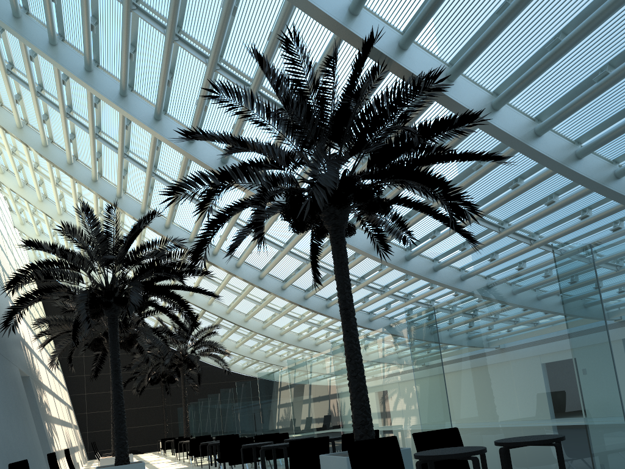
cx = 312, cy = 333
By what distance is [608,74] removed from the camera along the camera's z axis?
814 cm

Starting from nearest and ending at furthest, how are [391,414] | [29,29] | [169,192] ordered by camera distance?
[169,192] < [391,414] < [29,29]

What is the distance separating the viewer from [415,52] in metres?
8.81

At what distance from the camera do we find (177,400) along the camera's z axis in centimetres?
3648

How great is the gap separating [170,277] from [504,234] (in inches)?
318

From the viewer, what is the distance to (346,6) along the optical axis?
847 cm

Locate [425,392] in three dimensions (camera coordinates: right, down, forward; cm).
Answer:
(163, 86, 770)

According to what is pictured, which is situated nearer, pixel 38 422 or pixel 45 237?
pixel 38 422

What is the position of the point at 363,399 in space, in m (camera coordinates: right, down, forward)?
(0.75, 0.97, 7.85)

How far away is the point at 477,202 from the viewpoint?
12471 mm

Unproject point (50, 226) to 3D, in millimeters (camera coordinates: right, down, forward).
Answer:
(-13080, -5352, 26551)

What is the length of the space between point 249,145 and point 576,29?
193 inches

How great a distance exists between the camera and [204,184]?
25.2ft

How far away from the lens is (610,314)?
524 cm

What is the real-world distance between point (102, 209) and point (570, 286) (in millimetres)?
20292

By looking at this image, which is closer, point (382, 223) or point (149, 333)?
point (382, 223)

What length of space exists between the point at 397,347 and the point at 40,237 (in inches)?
1038

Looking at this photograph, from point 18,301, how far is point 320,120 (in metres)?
7.87

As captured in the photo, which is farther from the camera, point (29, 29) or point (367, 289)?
point (367, 289)

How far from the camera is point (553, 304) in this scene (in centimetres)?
589

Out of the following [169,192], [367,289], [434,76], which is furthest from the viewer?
[367,289]

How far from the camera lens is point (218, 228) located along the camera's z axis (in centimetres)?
834

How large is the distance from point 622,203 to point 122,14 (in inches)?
415
